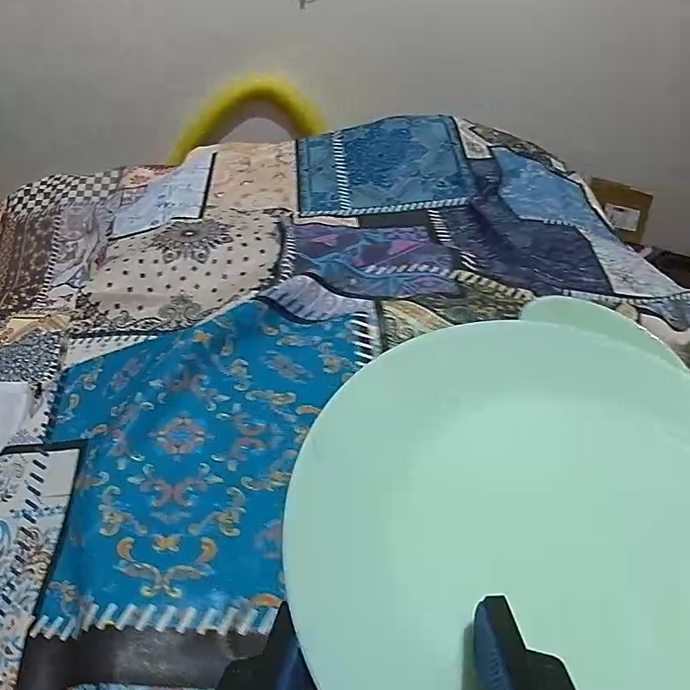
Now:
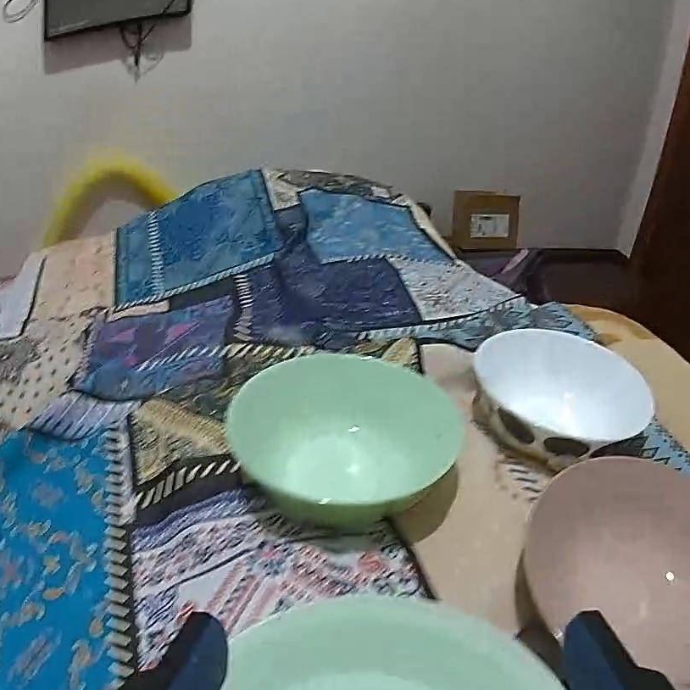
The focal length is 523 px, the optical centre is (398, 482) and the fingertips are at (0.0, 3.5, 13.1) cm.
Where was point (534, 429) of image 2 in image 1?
out of view
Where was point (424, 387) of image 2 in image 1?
[665, 349]
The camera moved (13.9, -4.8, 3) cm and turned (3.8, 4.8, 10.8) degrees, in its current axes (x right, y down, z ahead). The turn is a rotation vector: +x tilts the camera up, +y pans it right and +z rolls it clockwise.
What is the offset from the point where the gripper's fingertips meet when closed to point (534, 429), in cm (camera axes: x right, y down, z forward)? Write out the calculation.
Same point in image 1: out of view, so can't triangulate
Depth by eye: about 34.6 cm
Right of the camera: about 9.3 cm
Down from the camera: about -3.6 cm
Offset = (right, down, depth) - fingertips = (9.3, -3.6, 34.6) - (0.0, 3.5, 13.1) = (9.3, -7.1, 21.5) cm
Between the fingers? no
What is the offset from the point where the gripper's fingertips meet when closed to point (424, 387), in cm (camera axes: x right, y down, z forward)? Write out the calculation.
Same point in image 1: (665, 349)
Lens distortion: too large to triangulate
Depth by eye: about 35.7 cm
Right of the camera = (x - centre x) * depth / focal length = (424 - 398) * 35.7 / 523 = 1.8 cm
Down from the camera = (y - centre y) * depth / focal length = (387 - 482) * 35.7 / 523 = -6.5 cm
Offset = (right, down, depth) - fingertips = (1.8, -6.5, 35.7) - (0.0, 3.5, 13.1) = (1.8, -10.0, 22.6) cm
Between the fingers? no
